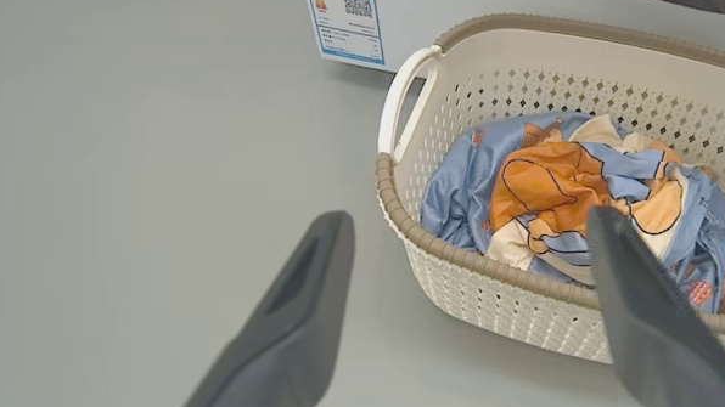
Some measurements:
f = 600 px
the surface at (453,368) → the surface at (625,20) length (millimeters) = 259
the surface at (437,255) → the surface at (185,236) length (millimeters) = 231
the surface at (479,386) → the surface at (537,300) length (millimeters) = 115
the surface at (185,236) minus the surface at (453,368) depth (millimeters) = 64
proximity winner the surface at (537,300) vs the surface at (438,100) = surface at (537,300)
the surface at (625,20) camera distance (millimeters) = 379
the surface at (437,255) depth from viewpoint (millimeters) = 294
